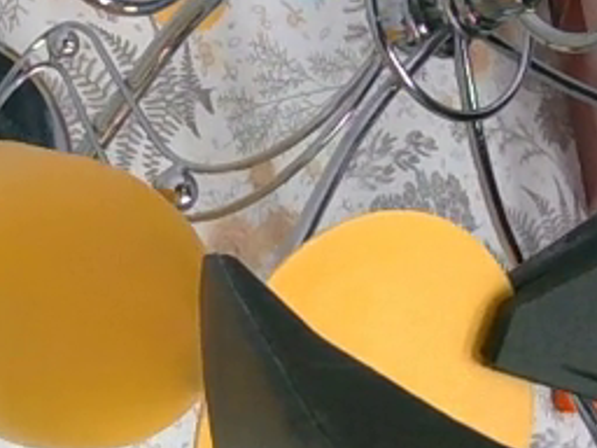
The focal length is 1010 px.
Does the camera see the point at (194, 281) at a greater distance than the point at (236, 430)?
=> yes
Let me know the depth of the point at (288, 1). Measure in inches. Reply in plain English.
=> The point at (288, 1) sits 25.9 in from the camera.
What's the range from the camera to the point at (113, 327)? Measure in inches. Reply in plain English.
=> From the viewpoint of this photo, the point at (113, 327) is 6.5 in away.
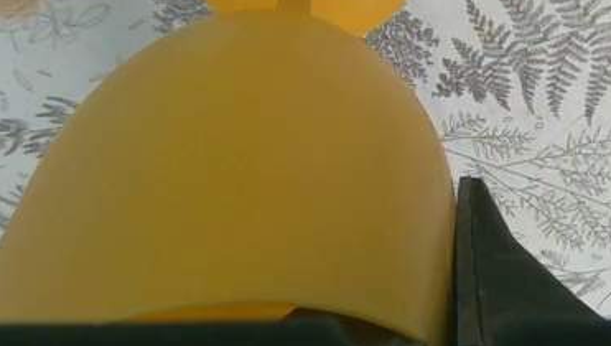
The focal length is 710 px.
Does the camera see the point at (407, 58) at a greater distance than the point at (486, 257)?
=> yes
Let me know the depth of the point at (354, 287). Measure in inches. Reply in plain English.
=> The point at (354, 287) sits 3.4 in from the camera.
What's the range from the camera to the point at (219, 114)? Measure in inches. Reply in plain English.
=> From the viewpoint of this photo, the point at (219, 114) is 4.0 in away.
